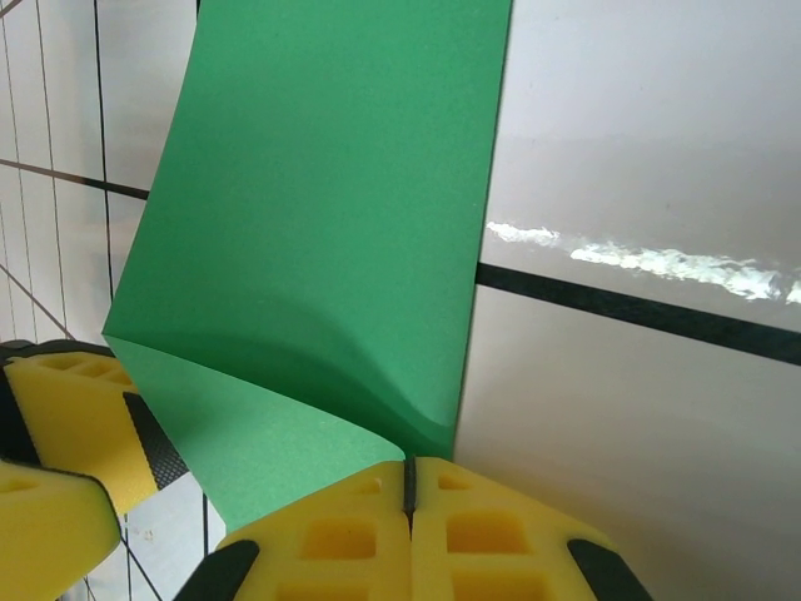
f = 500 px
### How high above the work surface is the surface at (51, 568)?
6.1 cm

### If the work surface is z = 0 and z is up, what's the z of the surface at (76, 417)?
4.4 cm

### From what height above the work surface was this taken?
7.4 cm

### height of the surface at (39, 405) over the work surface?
5.0 cm

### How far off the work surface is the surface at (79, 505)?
5.5 cm

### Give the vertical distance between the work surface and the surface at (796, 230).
0.0 cm

